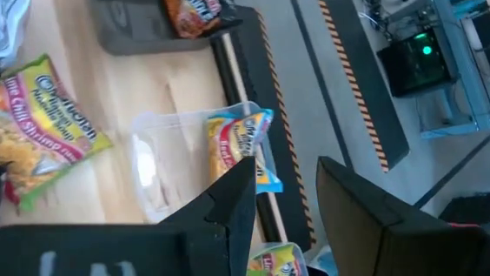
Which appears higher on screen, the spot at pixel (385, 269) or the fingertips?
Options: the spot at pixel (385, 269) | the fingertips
the fingertips
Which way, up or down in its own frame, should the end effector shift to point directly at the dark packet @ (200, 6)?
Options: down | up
up
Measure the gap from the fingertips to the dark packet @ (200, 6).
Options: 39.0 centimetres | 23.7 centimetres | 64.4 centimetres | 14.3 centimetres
39.0 centimetres
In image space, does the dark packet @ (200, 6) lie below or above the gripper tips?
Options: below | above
above
